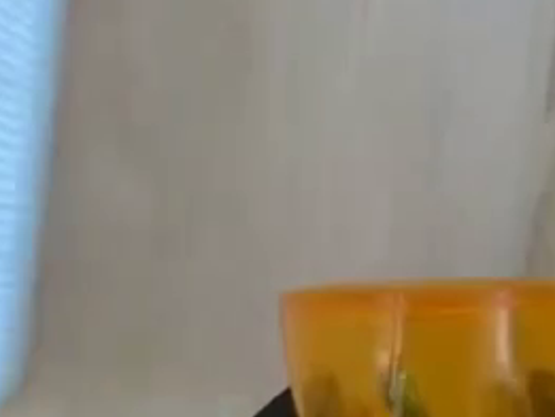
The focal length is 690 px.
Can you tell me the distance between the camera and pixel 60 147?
6.92 inches

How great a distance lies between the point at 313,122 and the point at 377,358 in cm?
9.4

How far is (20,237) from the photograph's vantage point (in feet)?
0.57

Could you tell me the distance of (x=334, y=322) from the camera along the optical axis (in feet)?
0.25

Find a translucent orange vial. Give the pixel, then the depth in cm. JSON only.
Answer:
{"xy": [432, 396], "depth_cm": 7.0}

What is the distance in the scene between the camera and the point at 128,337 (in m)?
0.17

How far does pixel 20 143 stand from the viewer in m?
0.17

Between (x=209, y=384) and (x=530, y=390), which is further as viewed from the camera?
(x=209, y=384)

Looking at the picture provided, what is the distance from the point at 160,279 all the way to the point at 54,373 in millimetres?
36

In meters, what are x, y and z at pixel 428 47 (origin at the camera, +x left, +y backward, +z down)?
(-0.034, -0.155, -0.036)

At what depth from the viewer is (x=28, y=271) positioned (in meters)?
0.18

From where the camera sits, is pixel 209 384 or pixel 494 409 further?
pixel 209 384

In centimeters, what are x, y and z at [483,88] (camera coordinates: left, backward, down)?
(-4.6, -15.1, -2.6)

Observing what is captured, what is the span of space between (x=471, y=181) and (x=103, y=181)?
87 mm

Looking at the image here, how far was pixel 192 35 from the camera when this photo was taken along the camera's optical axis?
0.17 meters

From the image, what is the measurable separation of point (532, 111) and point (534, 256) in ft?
0.10

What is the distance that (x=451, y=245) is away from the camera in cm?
14.9

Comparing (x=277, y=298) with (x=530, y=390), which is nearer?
(x=530, y=390)
